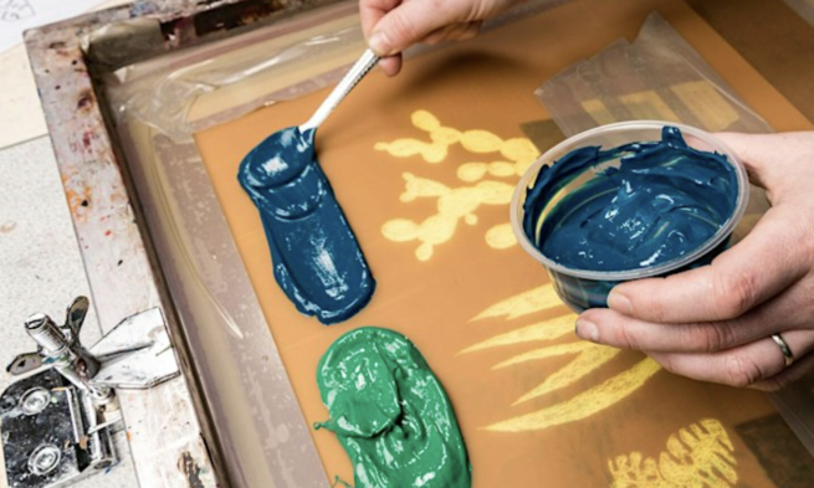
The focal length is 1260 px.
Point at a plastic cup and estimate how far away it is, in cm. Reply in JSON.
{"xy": [608, 138], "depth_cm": 64.0}
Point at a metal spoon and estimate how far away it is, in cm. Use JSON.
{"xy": [342, 90], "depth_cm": 73.8}
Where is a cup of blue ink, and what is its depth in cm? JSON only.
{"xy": [628, 205], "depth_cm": 62.5}
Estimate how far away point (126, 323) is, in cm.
63.7
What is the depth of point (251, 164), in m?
0.73
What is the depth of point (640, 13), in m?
0.81
